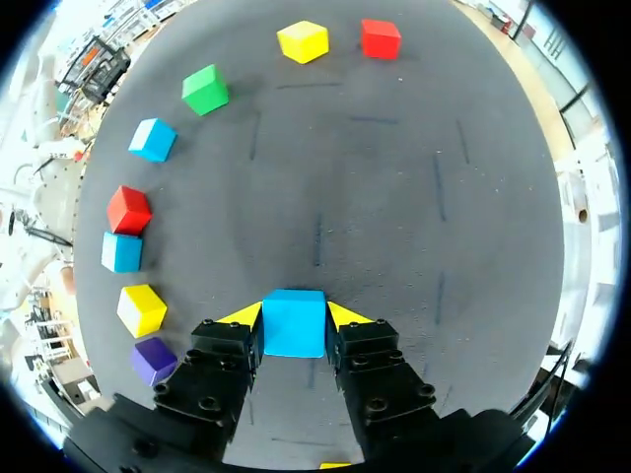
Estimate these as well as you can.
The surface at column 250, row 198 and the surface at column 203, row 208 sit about four centimetres from each other.
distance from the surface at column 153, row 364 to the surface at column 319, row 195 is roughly eighteen centimetres
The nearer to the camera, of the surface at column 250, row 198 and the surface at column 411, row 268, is the surface at column 411, row 268.
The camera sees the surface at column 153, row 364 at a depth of ten centimetres.
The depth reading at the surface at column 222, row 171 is fourteen centimetres.
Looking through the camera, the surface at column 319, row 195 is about twelve centimetres away.
